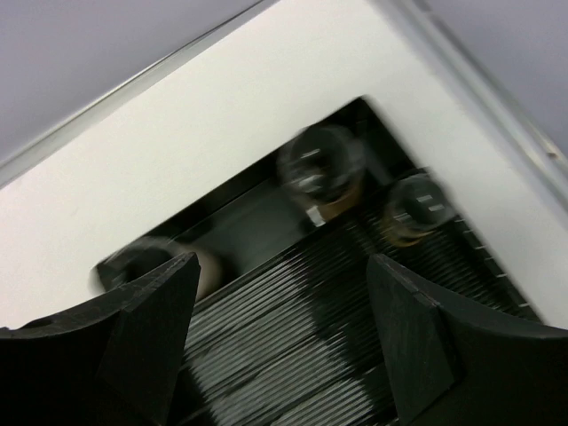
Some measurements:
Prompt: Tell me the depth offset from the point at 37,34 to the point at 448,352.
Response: -27.4cm

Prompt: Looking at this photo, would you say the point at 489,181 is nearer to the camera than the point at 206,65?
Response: yes

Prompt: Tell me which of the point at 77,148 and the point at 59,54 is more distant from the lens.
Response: the point at 77,148

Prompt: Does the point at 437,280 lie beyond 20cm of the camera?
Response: yes

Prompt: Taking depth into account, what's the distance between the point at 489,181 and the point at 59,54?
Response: 46.9cm

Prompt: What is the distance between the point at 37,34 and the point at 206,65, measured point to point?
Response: 17.3cm

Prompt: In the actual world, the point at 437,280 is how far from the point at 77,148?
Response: 44.3cm

